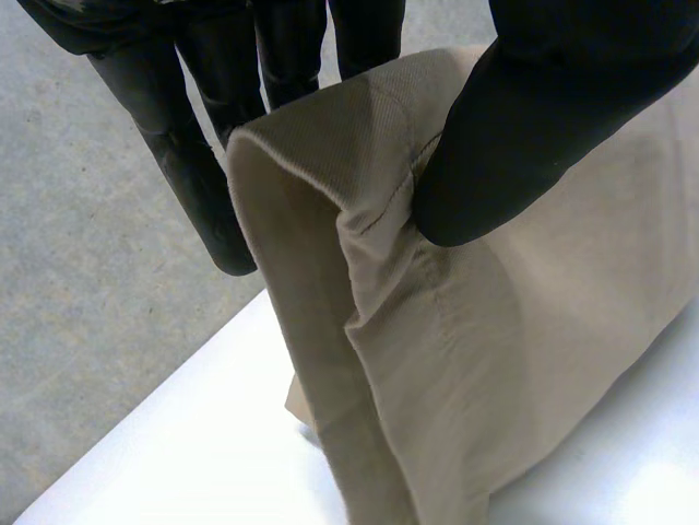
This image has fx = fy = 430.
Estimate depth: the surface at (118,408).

66 centimeters

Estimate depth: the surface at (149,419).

62 centimeters

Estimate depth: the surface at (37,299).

60 centimeters

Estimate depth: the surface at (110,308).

65 centimeters

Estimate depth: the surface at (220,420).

53 centimeters

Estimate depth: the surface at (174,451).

53 centimeters

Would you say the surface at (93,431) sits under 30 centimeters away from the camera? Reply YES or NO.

NO

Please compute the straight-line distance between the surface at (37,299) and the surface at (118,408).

20 centimeters

